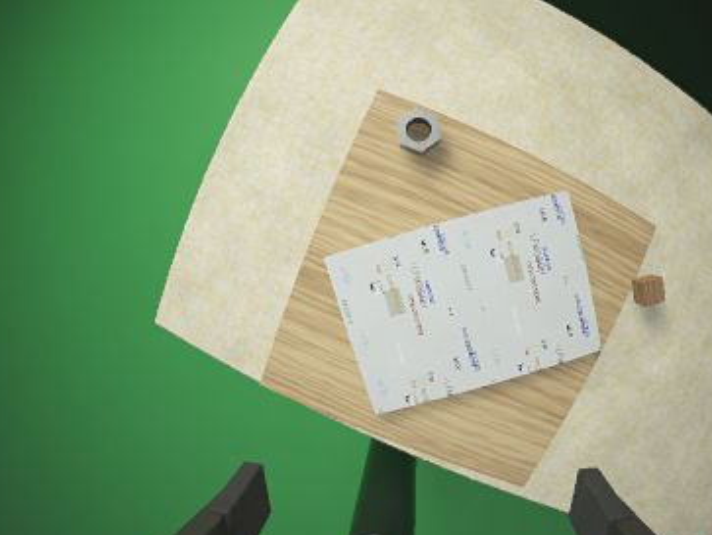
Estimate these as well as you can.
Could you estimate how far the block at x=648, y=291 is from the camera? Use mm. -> Somewhere near 338 millimeters.
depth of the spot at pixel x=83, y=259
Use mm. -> That's 1274 millimeters.
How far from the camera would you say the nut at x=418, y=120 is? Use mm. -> Its depth is about 379 millimeters.
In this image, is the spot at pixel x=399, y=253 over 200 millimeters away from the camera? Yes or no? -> yes
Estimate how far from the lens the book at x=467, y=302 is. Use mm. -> The depth is 385 millimeters.
